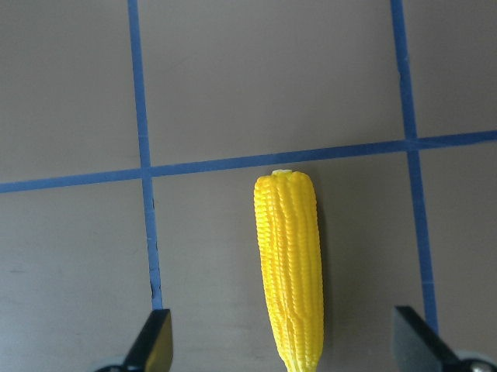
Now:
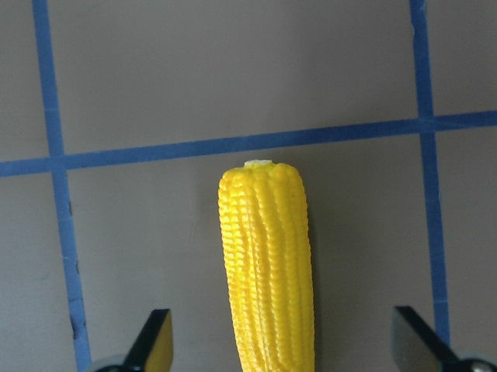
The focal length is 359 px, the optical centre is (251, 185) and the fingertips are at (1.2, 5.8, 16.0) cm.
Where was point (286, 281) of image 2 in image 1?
[299, 252]
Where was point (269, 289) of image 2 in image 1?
[287, 258]
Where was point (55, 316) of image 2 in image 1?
[140, 281]
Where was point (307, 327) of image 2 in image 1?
[316, 289]
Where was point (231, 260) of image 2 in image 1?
[261, 238]
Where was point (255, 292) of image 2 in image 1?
[277, 260]
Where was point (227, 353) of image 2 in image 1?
[260, 315]
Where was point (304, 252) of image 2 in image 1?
[313, 234]
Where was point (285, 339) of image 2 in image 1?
[299, 295]
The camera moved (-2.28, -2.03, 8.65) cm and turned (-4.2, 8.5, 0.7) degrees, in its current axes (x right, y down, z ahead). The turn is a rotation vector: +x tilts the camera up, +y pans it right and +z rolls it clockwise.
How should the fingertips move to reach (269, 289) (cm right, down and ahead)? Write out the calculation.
Same point in image 1: (287, 258)
Lens distortion: small
Without the rotation = (287, 258) rotated by (4.2, -8.5, -0.7) degrees = (234, 231)
Disparity in y = 231 - 289 = -58 px
Pixels from centre = 231 - 185 = 46 px
Depth = (focal length · move down - pixels from centre · move ahead) / disparity = (359 · (-2.03) - 46 · 8.65) / (-58) = (-728.77 - 397.9) / (-58) = -1126.67 / (-58) = 19.4 cm
Right of the camera = (x - centre x) · depth / focal length = (269 - 251) · 19.4 / 359 = 1.0 cm
Down from the camera = (y - centre y) · depth / focal length = (289 - 185) · 19.4 / 359 = 5.6 cm
From the fingertips = (right, down, depth) - fingertips = (1.0, 5.6, 19.4) - (1.2, 5.8, 16.0) = (-0.2, -0.2, 3.4) cm
Would closing now pinch that exact spot? no
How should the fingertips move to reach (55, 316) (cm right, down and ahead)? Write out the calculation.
Same point in image 1: (140, 281)
Lens distortion: small
Without the rotation = (140, 281) rotated by (4.2, -8.5, -0.7) degrees = (82, 260)
Disparity in y = 260 - 316 = -56 px
Pixels from centre = 260 - 185 = 75 px
Depth = (focal length · move down - pixels from centre · move ahead) / disparity = (359 · (-2.03) - 75 · 8.65) / (-56) = (-728.77 - 648.75) / (-56) = -1377.52 / (-56) = 24.6 cm
Right of the camera = (x - centre x) · depth / focal length = (55 - 251) · 24.6 / 359 = -13.4 cm
Down from the camera = (y - centre y) · depth / focal length = (316 - 185) · 24.6 / 359 = 9.0 cm
From the fingertips = (right, down, depth) - fingertips = (-13.4, 9.0, 24.6) - (1.2, 5.8, 16.0) = (-14.6, 3.2, 8.6) cm
Would closing now pinch that exact spot? no
